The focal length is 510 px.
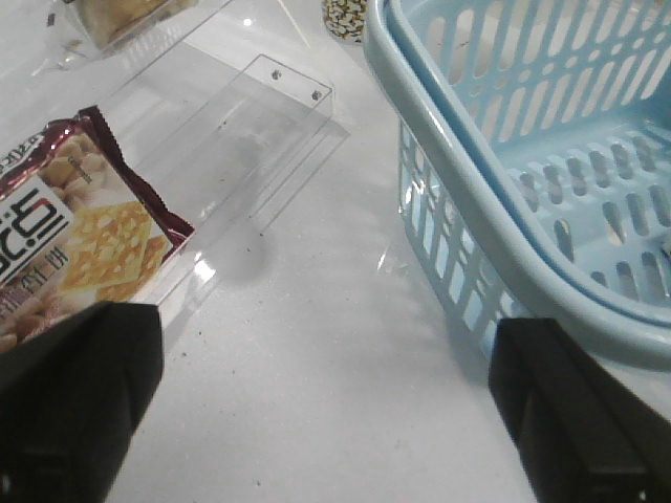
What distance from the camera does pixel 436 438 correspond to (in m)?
0.32

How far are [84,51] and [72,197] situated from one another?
0.350ft

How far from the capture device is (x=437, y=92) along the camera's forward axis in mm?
218

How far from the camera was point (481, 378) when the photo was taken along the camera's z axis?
34.1cm

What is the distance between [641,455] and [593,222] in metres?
0.36

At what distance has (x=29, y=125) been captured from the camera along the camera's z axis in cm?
45.0

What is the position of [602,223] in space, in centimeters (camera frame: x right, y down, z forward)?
(20.2, -0.3, 39.3)

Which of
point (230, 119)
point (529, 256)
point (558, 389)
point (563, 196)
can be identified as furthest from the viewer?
point (230, 119)

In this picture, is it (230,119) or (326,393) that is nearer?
(326,393)

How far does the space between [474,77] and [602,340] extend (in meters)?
0.22

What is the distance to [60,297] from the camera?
0.996 feet

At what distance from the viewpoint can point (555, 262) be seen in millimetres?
178

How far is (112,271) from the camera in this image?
12.93 inches

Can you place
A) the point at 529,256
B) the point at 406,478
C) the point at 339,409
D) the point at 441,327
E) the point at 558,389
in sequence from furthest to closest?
the point at 441,327, the point at 339,409, the point at 406,478, the point at 529,256, the point at 558,389

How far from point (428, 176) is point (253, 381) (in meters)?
0.18

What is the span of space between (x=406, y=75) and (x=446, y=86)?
0.02 m

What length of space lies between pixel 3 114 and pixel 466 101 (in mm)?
397

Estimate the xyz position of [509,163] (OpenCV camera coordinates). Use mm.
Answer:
(141, -53, 422)

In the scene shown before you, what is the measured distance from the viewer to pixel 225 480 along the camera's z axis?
310 millimetres

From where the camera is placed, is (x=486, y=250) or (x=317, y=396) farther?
(x=317, y=396)

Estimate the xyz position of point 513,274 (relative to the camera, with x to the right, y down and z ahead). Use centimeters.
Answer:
(6.3, 1.6, 18.5)

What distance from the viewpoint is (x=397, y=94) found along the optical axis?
23.2 cm

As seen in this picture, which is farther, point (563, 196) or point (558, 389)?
point (563, 196)
